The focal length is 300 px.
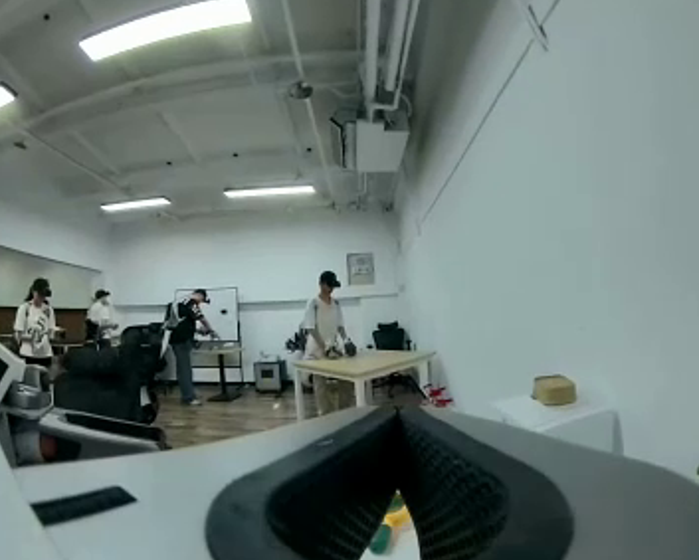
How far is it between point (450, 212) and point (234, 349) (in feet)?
13.27

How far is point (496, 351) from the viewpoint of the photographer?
1509mm

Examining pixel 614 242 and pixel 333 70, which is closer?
pixel 614 242

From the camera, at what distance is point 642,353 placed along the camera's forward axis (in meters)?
0.54

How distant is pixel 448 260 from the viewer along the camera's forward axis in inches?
91.86

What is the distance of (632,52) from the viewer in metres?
0.42

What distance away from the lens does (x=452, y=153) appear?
1.97m

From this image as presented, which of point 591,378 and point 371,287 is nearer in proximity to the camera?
point 591,378

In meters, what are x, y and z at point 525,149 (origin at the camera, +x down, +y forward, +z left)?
(-0.546, 1.032, -0.724)

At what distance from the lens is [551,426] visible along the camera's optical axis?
2.096 ft

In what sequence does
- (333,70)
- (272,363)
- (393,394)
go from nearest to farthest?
(333,70)
(393,394)
(272,363)

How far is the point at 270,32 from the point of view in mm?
2196

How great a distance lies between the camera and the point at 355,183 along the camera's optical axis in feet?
14.96

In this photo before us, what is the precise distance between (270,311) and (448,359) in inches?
137.60

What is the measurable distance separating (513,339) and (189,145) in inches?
172.09

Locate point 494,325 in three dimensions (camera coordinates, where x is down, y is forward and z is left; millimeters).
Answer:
(263, 1514, -789)

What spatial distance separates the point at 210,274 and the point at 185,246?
2.513ft

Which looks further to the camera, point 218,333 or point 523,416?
point 218,333

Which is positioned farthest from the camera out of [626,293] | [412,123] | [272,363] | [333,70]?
[272,363]

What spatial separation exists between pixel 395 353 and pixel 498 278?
6.030ft

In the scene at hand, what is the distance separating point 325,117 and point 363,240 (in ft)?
7.92

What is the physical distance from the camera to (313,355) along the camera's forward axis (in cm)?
314.3

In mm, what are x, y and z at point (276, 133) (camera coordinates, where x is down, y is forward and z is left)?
(-1857, 3578, 983)
